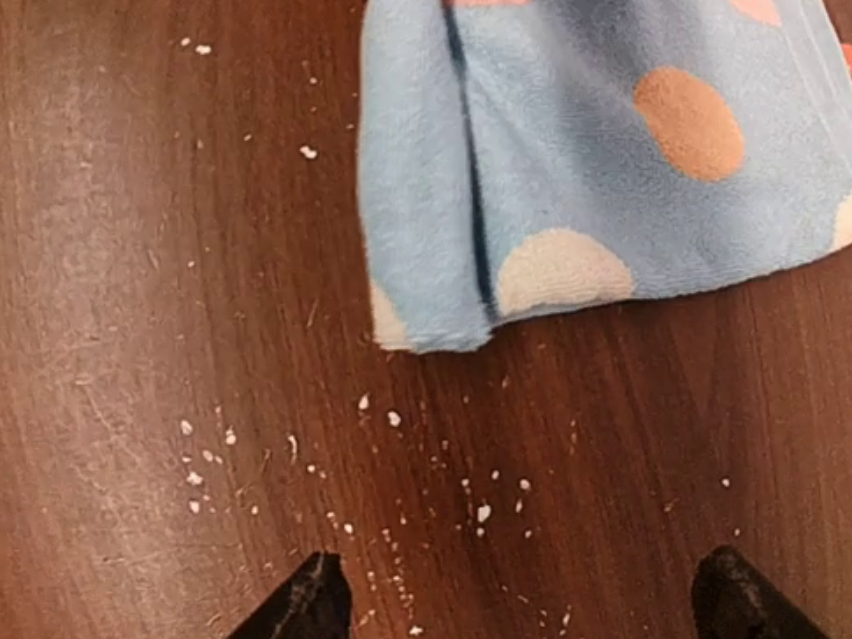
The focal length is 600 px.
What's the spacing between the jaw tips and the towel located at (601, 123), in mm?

Around 135 millimeters

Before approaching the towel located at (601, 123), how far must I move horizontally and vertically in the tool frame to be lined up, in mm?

Right: 25 millimeters, up: 55 millimeters

